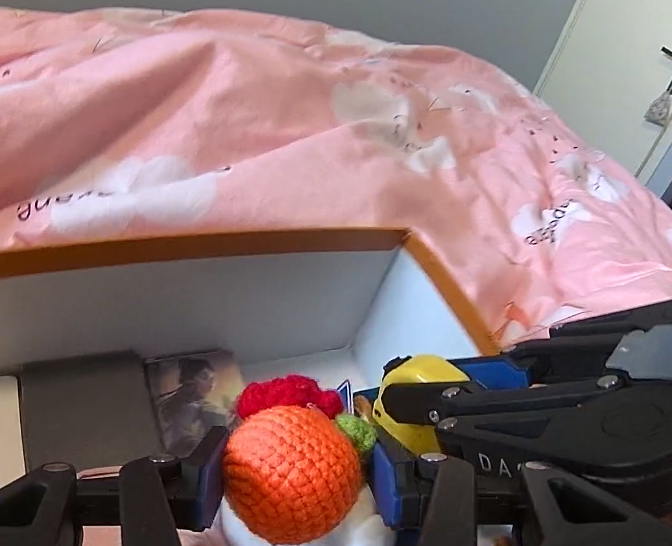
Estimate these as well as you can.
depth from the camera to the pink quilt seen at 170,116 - 39.2 cm.
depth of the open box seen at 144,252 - 22.0 cm.
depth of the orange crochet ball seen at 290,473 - 11.4 cm.
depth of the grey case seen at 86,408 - 22.3 cm.
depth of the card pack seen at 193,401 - 26.0 cm.
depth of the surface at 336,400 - 14.4 cm.
